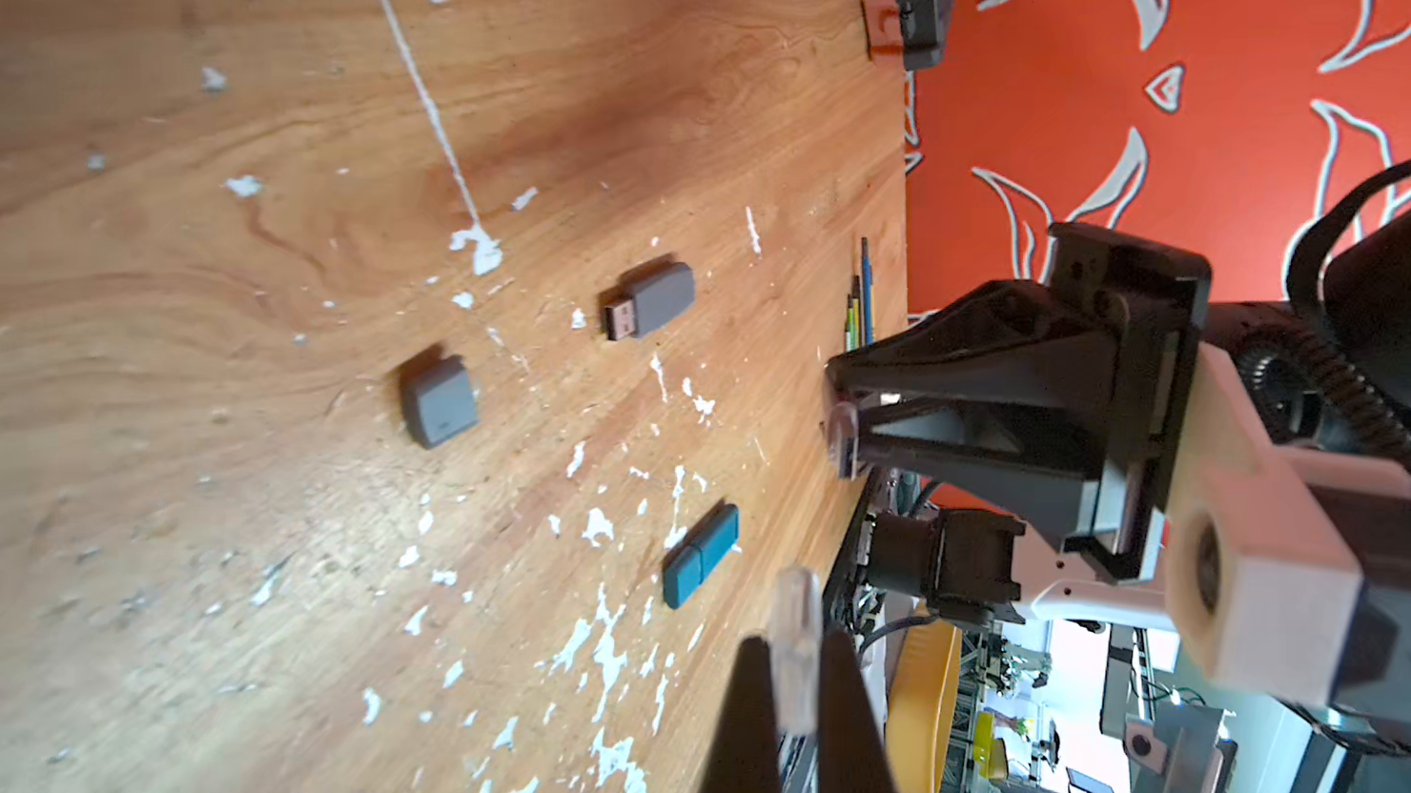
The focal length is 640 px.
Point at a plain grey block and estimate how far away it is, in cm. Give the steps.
Position in the image: (438, 396)
Edge pixels: (423, 370), (455, 434)
Span in the image = sqrt((455 - 423)**2 + (434 - 370)**2) = 72 px
True span ~ 1.7 cm
Depth = focal length * true span / span in the image = 640 * 1.7 / 72 = 15.1 cm
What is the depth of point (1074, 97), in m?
0.663
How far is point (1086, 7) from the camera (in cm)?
62.9
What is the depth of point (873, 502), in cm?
60.2
